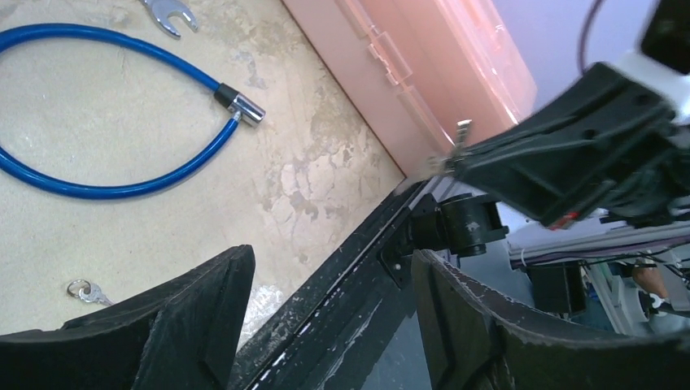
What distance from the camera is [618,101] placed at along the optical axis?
209 millimetres

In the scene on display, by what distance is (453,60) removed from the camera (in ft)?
1.516

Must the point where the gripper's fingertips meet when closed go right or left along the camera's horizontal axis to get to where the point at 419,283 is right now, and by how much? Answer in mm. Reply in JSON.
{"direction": "right", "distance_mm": 35}

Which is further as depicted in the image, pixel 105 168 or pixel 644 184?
pixel 105 168

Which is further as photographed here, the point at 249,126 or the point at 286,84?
the point at 286,84

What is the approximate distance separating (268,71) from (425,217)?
31.6cm

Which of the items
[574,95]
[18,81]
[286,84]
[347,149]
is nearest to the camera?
[574,95]

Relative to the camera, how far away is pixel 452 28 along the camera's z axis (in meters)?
0.443

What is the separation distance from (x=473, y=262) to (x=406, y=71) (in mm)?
406

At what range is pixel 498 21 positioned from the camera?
0.548 meters

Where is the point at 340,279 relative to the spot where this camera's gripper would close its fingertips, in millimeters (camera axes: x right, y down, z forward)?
(-5, 85, 321)

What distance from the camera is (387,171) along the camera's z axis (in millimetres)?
606

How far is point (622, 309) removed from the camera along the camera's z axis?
3.853ft

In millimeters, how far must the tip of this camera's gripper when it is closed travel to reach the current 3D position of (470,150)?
117

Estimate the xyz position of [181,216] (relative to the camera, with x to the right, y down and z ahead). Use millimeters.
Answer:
(-172, 19, 354)

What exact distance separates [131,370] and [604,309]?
4.955 feet

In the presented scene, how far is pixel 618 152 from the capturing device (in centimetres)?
21.2

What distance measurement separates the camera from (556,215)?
235mm

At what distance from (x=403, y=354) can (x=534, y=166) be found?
37.5 cm

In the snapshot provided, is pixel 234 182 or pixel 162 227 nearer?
pixel 162 227

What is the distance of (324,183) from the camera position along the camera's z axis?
499 mm

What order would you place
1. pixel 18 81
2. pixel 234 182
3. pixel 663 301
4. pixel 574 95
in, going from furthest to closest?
pixel 663 301
pixel 234 182
pixel 18 81
pixel 574 95

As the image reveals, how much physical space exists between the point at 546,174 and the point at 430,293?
0.509 feet

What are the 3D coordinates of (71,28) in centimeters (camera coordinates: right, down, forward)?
(-26.1, -15.9, 32.3)

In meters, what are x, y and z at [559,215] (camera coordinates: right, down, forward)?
(0.141, 0.012, 0.234)

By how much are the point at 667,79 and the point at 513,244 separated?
2.161 ft

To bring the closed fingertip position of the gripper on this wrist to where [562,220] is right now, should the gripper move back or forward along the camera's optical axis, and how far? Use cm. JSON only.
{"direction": "forward", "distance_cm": 8.8}
